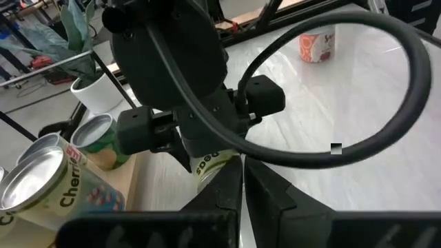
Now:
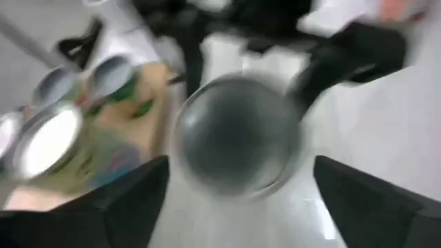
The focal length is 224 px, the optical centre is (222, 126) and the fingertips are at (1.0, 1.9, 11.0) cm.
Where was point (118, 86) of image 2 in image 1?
[100, 135]
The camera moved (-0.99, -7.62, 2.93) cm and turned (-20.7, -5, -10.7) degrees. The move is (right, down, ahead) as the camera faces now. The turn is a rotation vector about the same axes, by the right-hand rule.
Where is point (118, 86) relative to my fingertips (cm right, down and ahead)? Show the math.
In image 1: (100, 135)
Lens distortion: small
With the camera's turn undone = (100, 135) rotated by (20.7, 5, 10.7) degrees = (125, 31)
Shift in y = 31 - 86 = -55 px
Pixels from centre = 31 - 126 = -95 px
Depth = (focal length * move down - pixels from centre * move ahead) / shift = (224 * (-7.62) - (-95) * 2.93) / (-55) = (-1706.88 - (-278.35)) / (-55) = -1428.53 / (-55) = 26.0 cm
Right of the camera = (x - centre x) * depth / focal length = (118 - 222) * 26.0 / 224 = -12.1 cm
Down from the camera = (y - centre y) * depth / focal length = (86 - 126) * 26.0 / 224 = -4.6 cm
From the fingertips = (right, down, depth) - fingertips = (-12.1, -4.6, 26.0) - (1.0, 1.9, 11.0) = (-13.1, -6.5, 15.0) cm
Between the fingers? no
